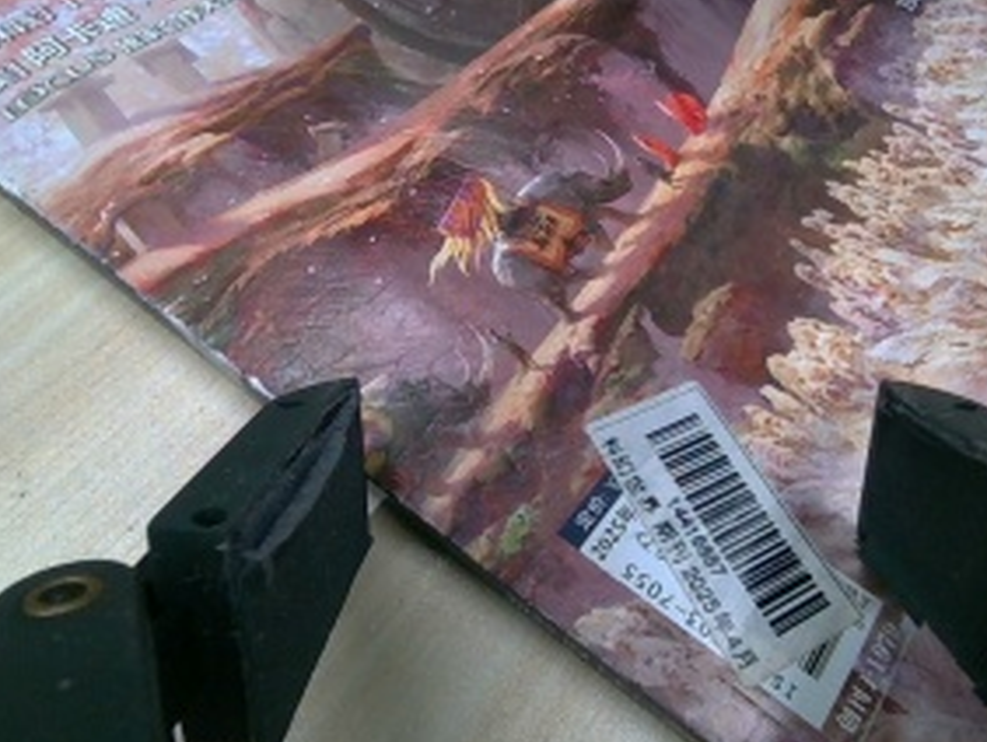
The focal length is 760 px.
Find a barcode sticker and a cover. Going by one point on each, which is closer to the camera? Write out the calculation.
Barcode sticker: pixel (761, 586), depth ≈ 11.8 cm
Cover: pixel (617, 208), depth ≈ 15.1 cm
Depths: 11.8 < 15.1
Closer to the camera: barcode sticker
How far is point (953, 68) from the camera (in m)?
0.18
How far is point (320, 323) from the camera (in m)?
0.13
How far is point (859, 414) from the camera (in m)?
0.13
